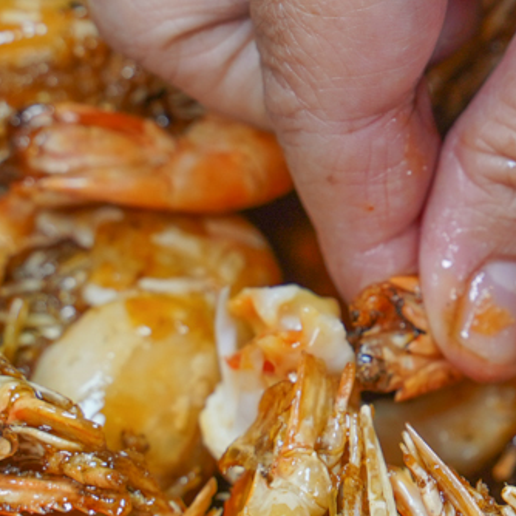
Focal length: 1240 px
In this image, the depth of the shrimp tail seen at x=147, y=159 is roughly 0.15 m.
